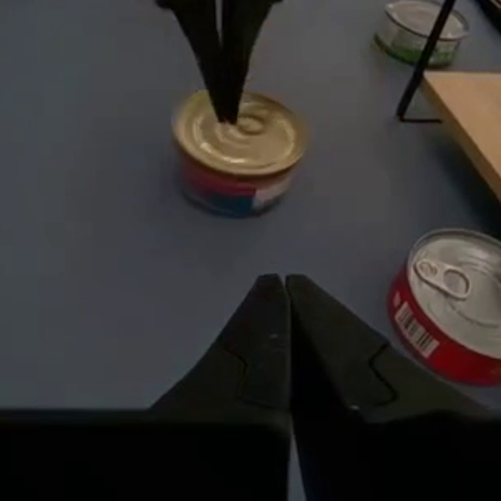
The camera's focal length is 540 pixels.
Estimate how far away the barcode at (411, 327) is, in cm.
27.5
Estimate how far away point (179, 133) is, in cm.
32.1
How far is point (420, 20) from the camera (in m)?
0.519
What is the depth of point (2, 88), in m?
0.404
